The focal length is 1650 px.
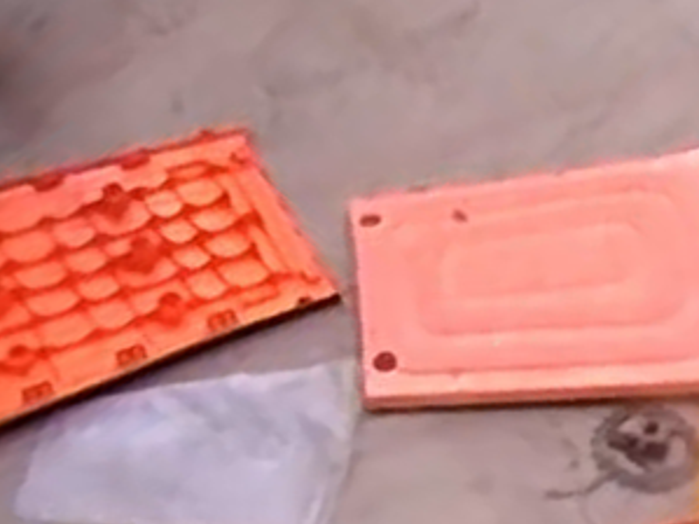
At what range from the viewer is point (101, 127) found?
5.306 feet

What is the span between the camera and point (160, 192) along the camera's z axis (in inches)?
59.20

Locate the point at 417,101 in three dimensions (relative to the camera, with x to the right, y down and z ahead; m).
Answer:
(0.067, -0.158, 1.627)

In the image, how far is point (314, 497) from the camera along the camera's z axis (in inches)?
51.67

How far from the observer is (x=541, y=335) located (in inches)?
55.65

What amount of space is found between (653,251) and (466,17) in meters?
0.394

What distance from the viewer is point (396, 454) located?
1.337 m

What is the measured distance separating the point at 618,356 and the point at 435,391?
16.3cm

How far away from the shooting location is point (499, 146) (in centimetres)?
161.8

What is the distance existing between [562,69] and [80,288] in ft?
1.849

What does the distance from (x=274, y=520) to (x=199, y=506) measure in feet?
0.198

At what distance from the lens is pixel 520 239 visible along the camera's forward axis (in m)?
1.483

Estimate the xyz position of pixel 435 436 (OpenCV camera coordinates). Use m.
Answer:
(0.071, 0.141, 1.351)

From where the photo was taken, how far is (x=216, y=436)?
1351 mm

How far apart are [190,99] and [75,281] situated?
275mm

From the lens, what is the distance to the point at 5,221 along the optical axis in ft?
4.794

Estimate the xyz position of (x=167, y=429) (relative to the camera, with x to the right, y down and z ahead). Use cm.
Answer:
(-14.6, 13.4, 135.3)

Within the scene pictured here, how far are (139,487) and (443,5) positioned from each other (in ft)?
2.178
